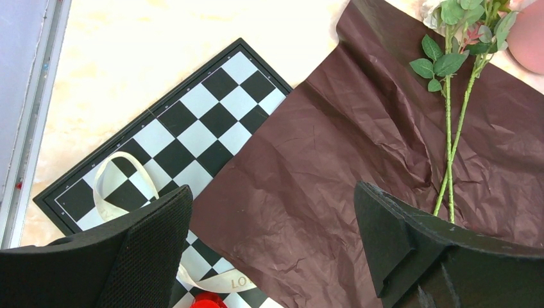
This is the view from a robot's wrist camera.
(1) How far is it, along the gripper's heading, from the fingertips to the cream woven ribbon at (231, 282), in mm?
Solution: approximately 10 mm
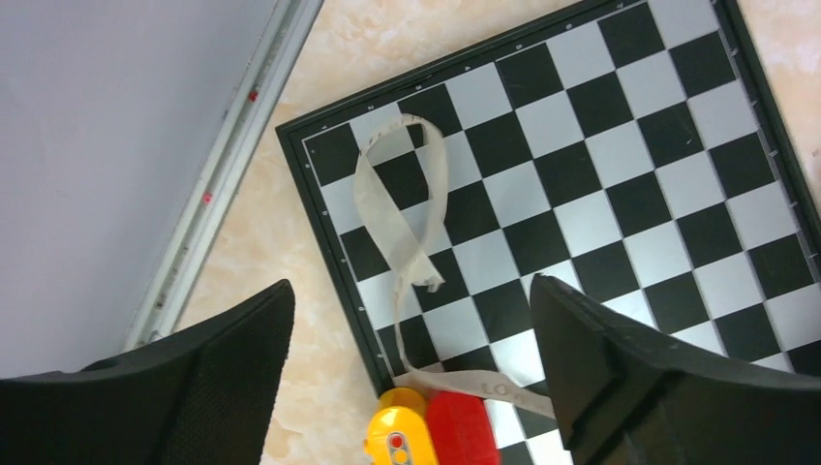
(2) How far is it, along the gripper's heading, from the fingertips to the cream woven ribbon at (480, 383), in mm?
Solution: approximately 22 mm
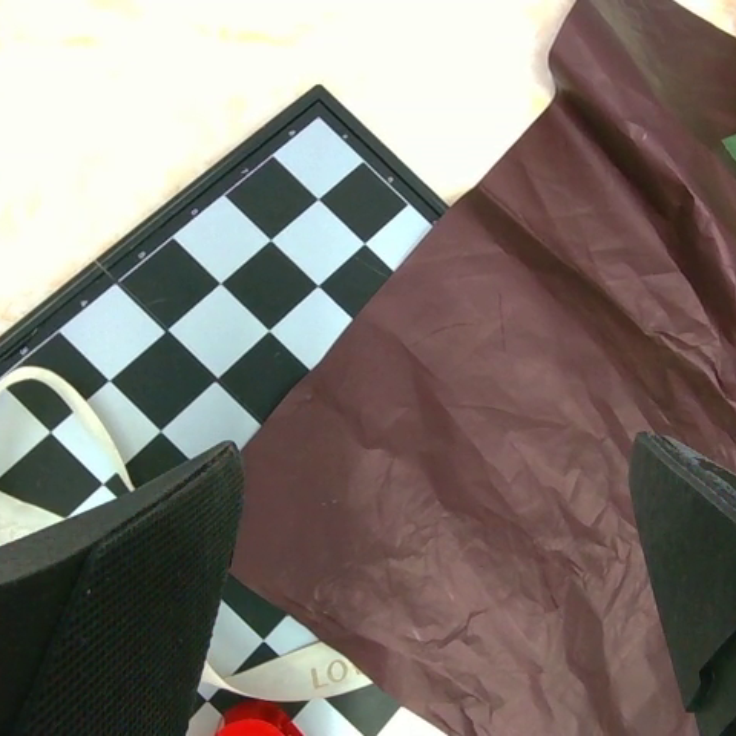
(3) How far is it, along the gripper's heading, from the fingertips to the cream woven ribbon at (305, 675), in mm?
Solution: approximately 9 mm
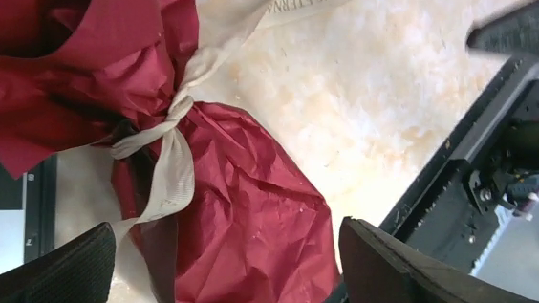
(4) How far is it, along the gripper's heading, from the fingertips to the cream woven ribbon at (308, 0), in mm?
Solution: approximately 244 mm
